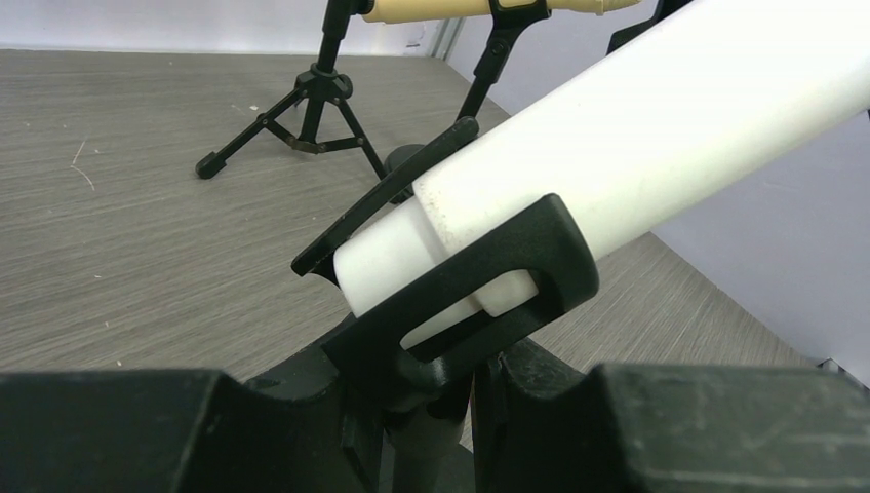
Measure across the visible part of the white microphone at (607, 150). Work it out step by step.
Physical size ≈ 3.0 cm
Endpoints: (569, 82), (650, 227)
Apparent size = √((650 - 569)² + (227 - 82)²) = 166 px
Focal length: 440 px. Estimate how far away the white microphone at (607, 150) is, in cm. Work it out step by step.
Distance = focal length × physical size / apparent size = 440 × 3.0 / 166 = 8.0 cm
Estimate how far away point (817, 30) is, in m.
0.073
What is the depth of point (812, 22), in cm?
7.3
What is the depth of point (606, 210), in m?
0.076
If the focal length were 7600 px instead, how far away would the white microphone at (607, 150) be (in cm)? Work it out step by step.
Distance = focal length × physical size / apparent size = 7600 × 3.0 / 166 = 137.3 cm
